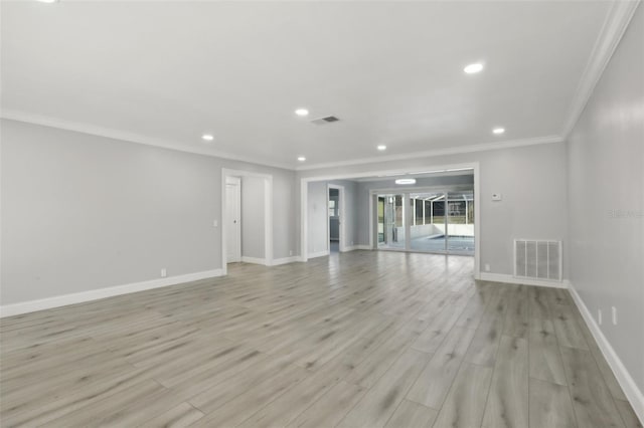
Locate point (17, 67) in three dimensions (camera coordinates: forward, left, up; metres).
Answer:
(2.78, 2.79, 1.34)

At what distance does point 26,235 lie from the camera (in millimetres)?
3998

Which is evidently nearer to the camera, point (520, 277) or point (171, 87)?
point (171, 87)

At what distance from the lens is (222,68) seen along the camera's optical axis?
2.78m

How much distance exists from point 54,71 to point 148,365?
9.31ft

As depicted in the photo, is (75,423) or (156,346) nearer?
(75,423)

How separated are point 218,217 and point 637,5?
6.22 m

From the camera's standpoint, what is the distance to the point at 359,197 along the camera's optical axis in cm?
1129

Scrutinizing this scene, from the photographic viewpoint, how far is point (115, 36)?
7.50ft

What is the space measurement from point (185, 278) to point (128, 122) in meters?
2.92

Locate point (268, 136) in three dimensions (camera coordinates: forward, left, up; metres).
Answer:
(5.11, 0.91, 1.31)

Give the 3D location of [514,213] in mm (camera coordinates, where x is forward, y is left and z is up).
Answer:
(5504, -3497, 9)

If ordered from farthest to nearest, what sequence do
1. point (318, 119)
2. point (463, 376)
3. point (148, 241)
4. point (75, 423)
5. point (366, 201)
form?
point (366, 201)
point (148, 241)
point (318, 119)
point (463, 376)
point (75, 423)

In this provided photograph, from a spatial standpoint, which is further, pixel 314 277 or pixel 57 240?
pixel 314 277

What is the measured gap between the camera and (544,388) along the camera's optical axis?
2.21m

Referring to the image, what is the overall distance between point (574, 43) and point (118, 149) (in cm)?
585

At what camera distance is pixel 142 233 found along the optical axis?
5.16 meters

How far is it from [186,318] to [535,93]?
16.0 ft

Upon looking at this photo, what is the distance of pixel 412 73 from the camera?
2877 mm

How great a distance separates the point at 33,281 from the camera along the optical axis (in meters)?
4.05

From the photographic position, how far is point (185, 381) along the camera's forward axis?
2.34m

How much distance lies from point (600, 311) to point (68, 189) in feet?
21.6

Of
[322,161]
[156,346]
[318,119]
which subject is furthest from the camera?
[322,161]
